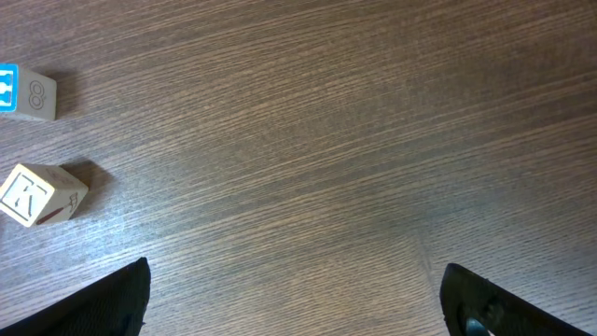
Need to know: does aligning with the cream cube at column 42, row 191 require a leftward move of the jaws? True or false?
true
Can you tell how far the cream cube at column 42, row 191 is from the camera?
7.3 inches.
